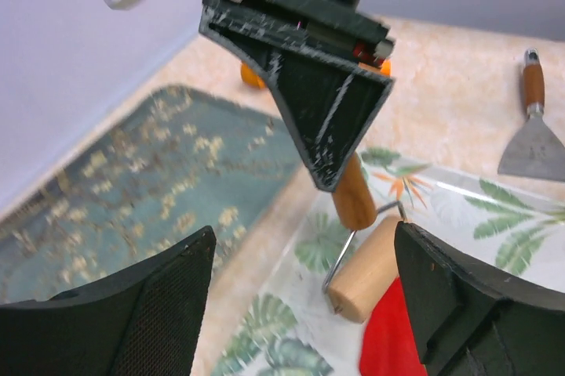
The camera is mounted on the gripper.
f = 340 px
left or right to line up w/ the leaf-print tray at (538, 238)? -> right
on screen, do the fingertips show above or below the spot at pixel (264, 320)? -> above
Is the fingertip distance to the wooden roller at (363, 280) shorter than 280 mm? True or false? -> true
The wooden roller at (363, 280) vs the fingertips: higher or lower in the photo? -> lower
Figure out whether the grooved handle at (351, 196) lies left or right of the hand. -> right
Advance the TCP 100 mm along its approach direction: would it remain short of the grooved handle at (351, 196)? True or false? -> false
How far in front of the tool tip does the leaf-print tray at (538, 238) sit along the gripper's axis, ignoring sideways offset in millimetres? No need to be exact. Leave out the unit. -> 108
